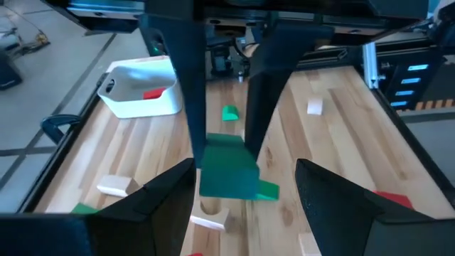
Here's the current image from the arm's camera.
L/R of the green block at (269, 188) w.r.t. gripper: right
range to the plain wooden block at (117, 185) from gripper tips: 38.7 cm
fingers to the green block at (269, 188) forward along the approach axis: 24.5 cm
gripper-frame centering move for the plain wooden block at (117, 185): left by 21.5 cm / down by 18.5 cm
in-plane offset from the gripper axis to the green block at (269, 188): right by 5.9 cm / down by 17.7 cm
